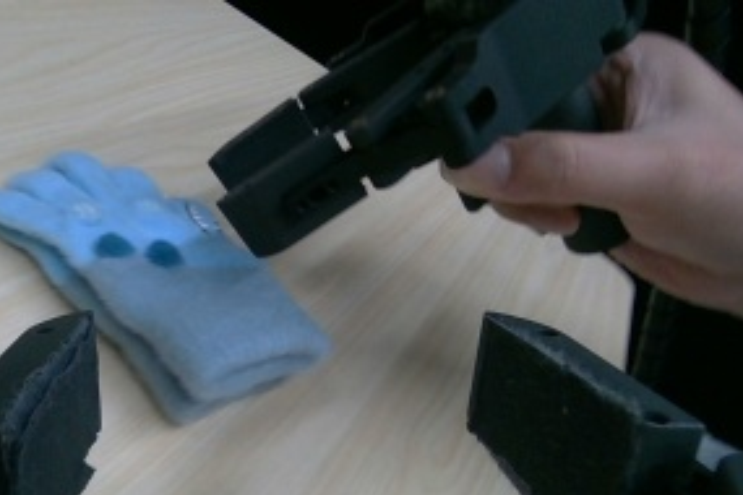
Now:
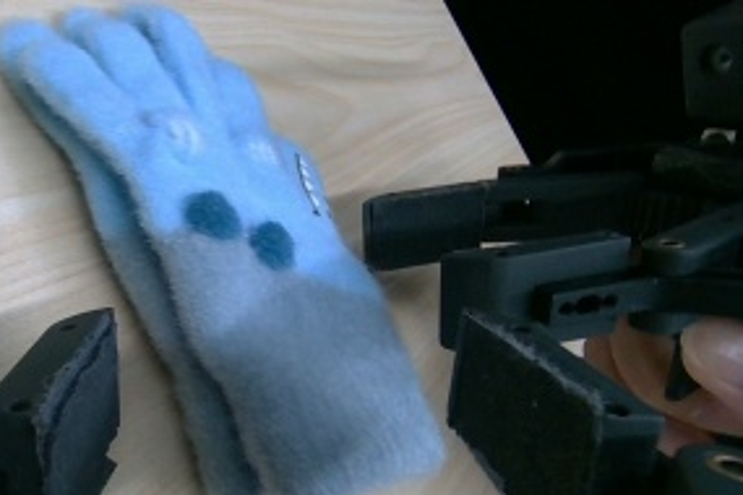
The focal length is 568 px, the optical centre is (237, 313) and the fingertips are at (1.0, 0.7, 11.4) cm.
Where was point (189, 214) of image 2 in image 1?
[96, 250]
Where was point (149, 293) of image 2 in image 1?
[90, 304]
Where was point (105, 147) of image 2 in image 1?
[39, 234]
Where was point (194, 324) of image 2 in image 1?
[115, 307]
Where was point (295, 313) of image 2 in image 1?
[187, 284]
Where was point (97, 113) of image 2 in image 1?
[31, 218]
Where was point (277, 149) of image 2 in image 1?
[166, 204]
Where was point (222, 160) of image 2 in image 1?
[119, 218]
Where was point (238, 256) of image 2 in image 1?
[137, 264]
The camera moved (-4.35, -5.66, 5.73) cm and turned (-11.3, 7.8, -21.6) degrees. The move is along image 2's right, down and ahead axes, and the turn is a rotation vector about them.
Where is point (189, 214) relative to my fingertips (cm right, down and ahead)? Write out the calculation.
Match in image 1: (96, 250)
Lens distortion: small
Corrected for the turn = (96, 250) rotated by (11.3, -7.8, 21.6) degrees = (61, 61)
Parallax in y = 61 - 214 = -153 px
Pixels from centre = 61 - 313 = -252 px
Depth = (focal length * move down - pixels from centre * move ahead) / parallax = (568 * (-5.66) - (-252) * 5.73) / (-153) = (-3214.88 - (-1443.96)) / (-153) = -1770.92 / (-153) = 11.6 cm
Right of the camera = (x - centre x) * depth / focal length = (189 - 237) * 11.6 / 568 = -1.0 cm
Down from the camera = (y - centre y) * depth / focal length = (214 - 313) * 11.6 / 568 = -2.0 cm
Offset = (right, down, depth) - fingertips = (-1.0, -2.0, 11.6) - (1.0, 0.7, 11.4) = (-2.0, -2.7, 0.2) cm
If I closed now, would that point be between the fingertips? no
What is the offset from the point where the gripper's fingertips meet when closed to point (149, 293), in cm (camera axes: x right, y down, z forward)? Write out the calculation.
Match in image 1: (90, 304)
Lens distortion: small
Corrected for the turn = (90, 304) rotated by (11.3, -7.8, 21.6) degrees = (36, 116)
Parallax in y = 116 - 293 = -177 px
Pixels from centre = 116 - 313 = -197 px
Depth = (focal length * move down - pixels from centre * move ahead) / parallax = (568 * (-5.66) - (-197) * 5.73) / (-177) = (-3214.88 - (-1128.81)) / (-177) = -2086.07 / (-177) = 11.8 cm
Right of the camera = (x - centre x) * depth / focal length = (149 - 237) * 11.8 / 568 = -1.8 cm
Down from the camera = (y - centre y) * depth / focal length = (293 - 313) * 11.8 / 568 = -0.4 cm
Offset = (right, down, depth) - fingertips = (-1.8, -0.4, 11.8) - (1.0, 0.7, 11.4) = (-2.8, -1.1, 0.4) cm
If I closed now, would that point be between the fingertips? maybe
